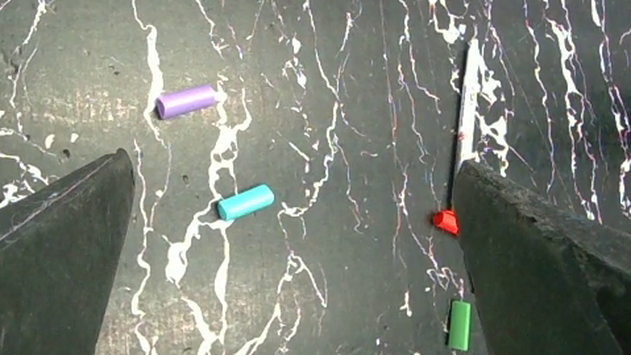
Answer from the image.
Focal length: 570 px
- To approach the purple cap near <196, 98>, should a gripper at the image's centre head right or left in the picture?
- left
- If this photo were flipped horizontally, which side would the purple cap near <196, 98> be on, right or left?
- right
